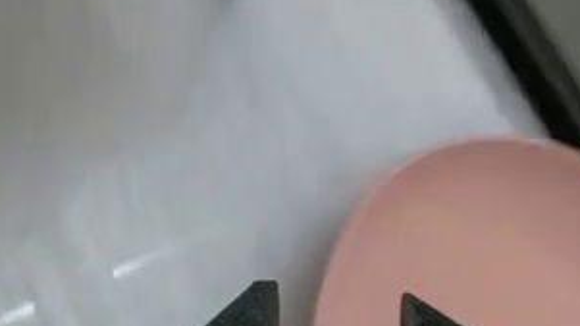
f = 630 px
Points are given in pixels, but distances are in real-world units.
A straight line from the point at [388, 184] to the point at [553, 149] would be eighty millimetres long.
In this image, the depth of the point at [430, 2] is roughly two hundred ninety-six millimetres.
A string stretched from the point at [401, 170] to the point at [168, 199] would measure eighty-one millimetres.
From the camera's viewpoint, the farther of the point at [553, 149] and the point at [388, 184] is the point at [553, 149].
The depth of the point at [110, 22] is two hundred twenty-three millimetres.
In the real scene, the point at [110, 22] and the point at [370, 191] are separated by one hundred ten millimetres, point to point.
The point at [370, 191] sits two hundred nine millimetres from the camera.
